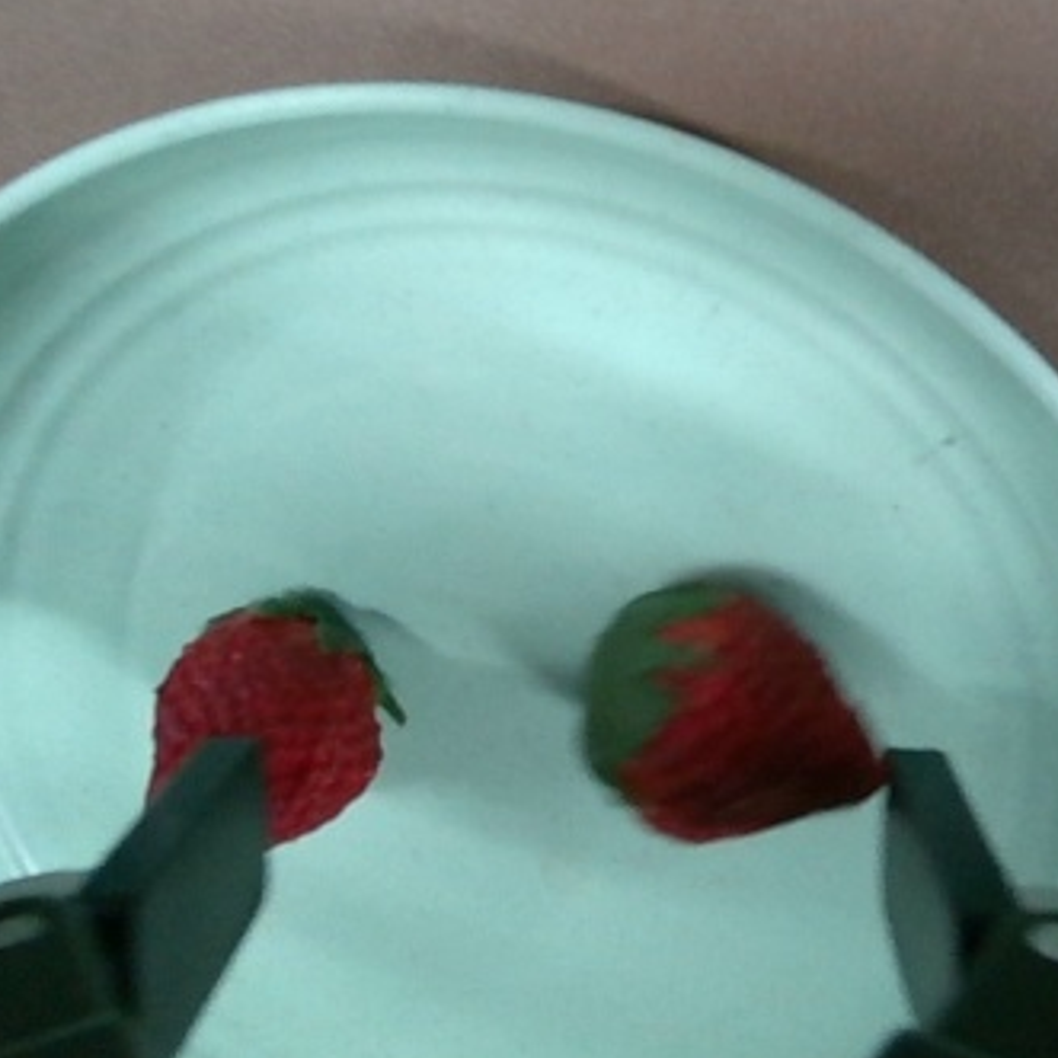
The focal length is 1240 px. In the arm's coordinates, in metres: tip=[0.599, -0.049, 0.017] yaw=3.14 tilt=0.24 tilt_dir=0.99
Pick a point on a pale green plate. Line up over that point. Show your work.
Pale green plate: pixel (484, 353)
Spot straight below the gripper: (597, 757)
Gap right in the picture: about -0.013 m
Gap up in the picture: about 0.062 m
Picture right, in the arm's axes = (cos(yaw), sin(yaw)) = (cos(3.14), sin(3.14)) = (-1.000, 0.002)
Picture up, in the arm's axes = (-sin(yaw), cos(yaw)) = (-0.002, -1.000)
Move = gap right * picture right + gap up * picture up = -0.013 * (-1.000, 0.002) + 0.062 * (-0.002, -1.000) = (0.013, -0.062) m
New position = tip + move = (0.599, -0.049) + (0.013, -0.062) = (0.612, -0.111) m
Distance to move = sqrt(0.013^2 + (-0.062)^2) = 0.063 m
Already lined up (within 0.02 m)? 0.063 >= 0.02, so no
